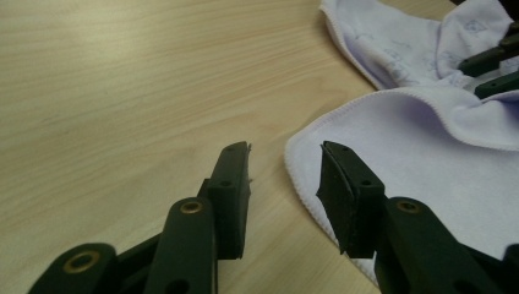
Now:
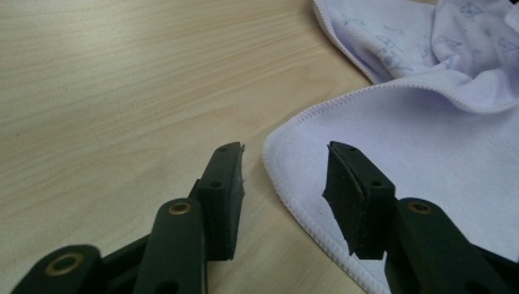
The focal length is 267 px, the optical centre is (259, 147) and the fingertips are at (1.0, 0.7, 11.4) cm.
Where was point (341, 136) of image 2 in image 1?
[352, 143]
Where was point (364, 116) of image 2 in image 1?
[372, 124]
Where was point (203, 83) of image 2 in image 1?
[227, 91]
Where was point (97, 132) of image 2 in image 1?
[134, 132]
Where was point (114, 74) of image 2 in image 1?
[147, 80]
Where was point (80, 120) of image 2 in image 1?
[119, 121]
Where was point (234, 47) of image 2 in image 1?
[253, 57]
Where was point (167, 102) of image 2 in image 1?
[194, 107]
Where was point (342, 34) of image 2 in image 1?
[353, 48]
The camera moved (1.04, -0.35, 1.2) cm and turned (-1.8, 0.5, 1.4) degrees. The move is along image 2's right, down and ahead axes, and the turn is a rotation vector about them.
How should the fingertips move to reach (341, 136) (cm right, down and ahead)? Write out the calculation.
In image 1: (352, 143)
Lens distortion: small
Corrected for the turn = (352, 143) rotated by (1.8, -0.5, -1.4) degrees = (349, 132)
Disparity in x = 349 - 341 = 8 px, too small to triangulate
Estimated depth ≈ 17.2 cm
Right of the camera = (x - centre x) · depth / focal length = (341 - 259) · 17.2 / 267 = 5.3 cm
Down from the camera = (y - centre y) · depth / focal length = (136 - 147) · 17.2 / 267 = -0.7 cm
Offset = (right, down, depth) - fingertips = (5.3, -0.7, 17.2) - (1.0, 0.7, 11.4) = (4.3, -1.4, 5.8) cm
Between the fingers? no
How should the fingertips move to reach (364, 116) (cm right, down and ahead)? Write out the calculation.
In image 1: (372, 124)
Lens distortion: small
Corrected for the turn = (372, 124) rotated by (1.8, -0.5, -1.4) degrees = (369, 113)
Disparity in x = 369 - 364 = 5 px, too small to triangulate
Estimated depth ≈ 18.1 cm
Right of the camera = (x - centre x) · depth / focal length = (364 - 259) · 18.1 / 267 = 7.1 cm
Down from the camera = (y - centre y) · depth / focal length = (116 - 147) · 18.1 / 267 = -2.1 cm
Offset = (right, down, depth) - fingertips = (7.1, -2.1, 18.1) - (1.0, 0.7, 11.4) = (6.1, -2.8, 6.7) cm
Between the fingers? no
